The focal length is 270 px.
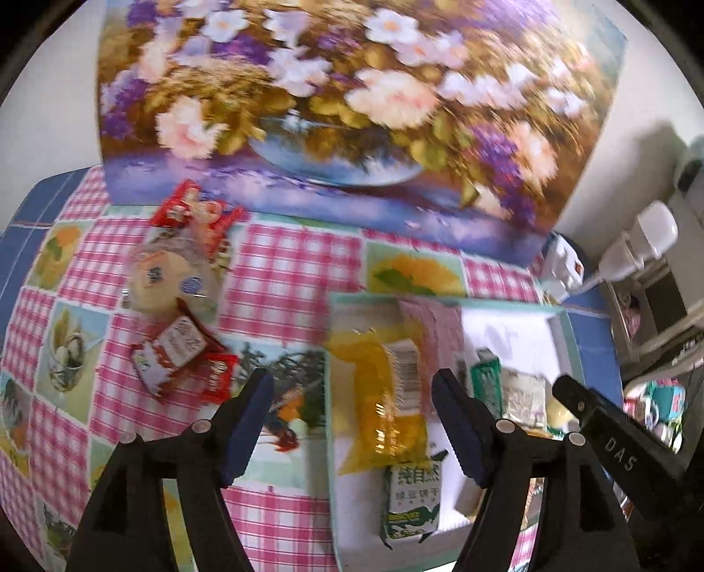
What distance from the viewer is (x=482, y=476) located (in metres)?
0.059

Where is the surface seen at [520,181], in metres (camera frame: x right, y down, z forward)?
(0.184, -0.131, 0.229)

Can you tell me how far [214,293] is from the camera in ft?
0.738

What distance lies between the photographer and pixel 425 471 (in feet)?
0.533

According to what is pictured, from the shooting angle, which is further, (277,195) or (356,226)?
(356,226)

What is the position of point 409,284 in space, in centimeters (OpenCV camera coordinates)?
(5.9, -1.8, 26.8)

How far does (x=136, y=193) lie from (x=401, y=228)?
1.097ft

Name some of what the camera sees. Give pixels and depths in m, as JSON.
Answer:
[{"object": "glossy yellow packet", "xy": [387, 396], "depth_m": 0.155}, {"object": "tray", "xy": [568, 326], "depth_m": 0.255}]

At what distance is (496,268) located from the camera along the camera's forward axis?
30.7 centimetres

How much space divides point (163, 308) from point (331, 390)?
0.153 m

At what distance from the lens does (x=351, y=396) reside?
0.179 m

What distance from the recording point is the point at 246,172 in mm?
238

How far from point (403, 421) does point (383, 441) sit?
1.8 centimetres

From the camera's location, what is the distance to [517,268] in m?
0.318

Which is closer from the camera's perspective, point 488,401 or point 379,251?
point 488,401

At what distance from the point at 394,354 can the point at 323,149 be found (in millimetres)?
193

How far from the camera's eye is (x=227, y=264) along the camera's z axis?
0.788 feet
